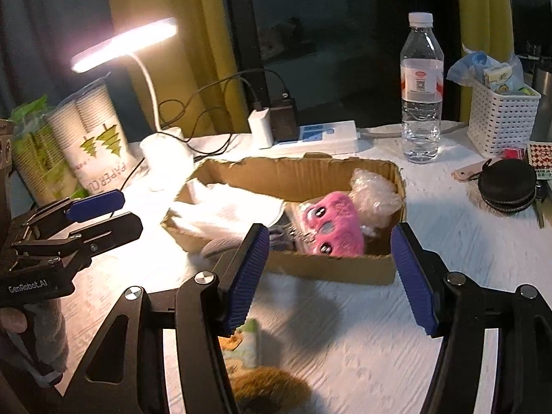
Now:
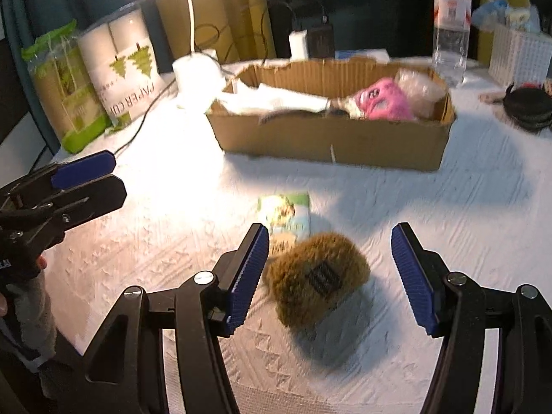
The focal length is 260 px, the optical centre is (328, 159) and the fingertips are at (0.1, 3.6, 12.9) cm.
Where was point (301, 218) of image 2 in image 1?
[249, 345]
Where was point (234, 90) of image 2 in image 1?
[191, 193]
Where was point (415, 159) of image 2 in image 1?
[366, 278]
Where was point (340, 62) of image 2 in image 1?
[294, 159]
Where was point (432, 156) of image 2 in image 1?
[383, 276]
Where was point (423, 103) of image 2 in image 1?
[377, 218]
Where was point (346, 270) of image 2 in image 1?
[282, 399]
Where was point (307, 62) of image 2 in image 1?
[260, 158]
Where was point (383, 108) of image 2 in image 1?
[329, 231]
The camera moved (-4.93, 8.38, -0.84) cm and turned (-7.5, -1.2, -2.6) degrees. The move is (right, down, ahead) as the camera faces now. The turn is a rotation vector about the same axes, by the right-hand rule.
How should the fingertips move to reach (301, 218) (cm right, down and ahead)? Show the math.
Same point in image 1: (249, 345)
Lens distortion: too large to triangulate
Depth ≈ 19.9 cm
Right of the camera = (x − centre x) × depth ÷ focal length = (301 − 328) × 19.9 ÷ 260 = -2.1 cm
Down from the camera = (y − centre y) × depth ÷ focal length = (218 − 159) × 19.9 ÷ 260 = 4.5 cm
Offset = (right, down, depth) − fingertips = (-2.1, 4.5, 19.9) − (0.1, 3.6, 12.9) = (-2.2, 0.9, 7.0) cm
Between the fingers? no
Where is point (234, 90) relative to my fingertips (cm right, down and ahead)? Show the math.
Same point in image 1: (191, 193)
Lens distortion: too large to triangulate
Depth ≈ 31.6 cm
Right of the camera ≈ -12.3 cm
Down from the camera ≈ -9.0 cm
Offset = (right, down, depth) − fingertips = (-12.3, -9.0, 31.6) − (0.1, 3.6, 12.9) = (-12.4, -12.6, 18.7) cm
Between the fingers? no
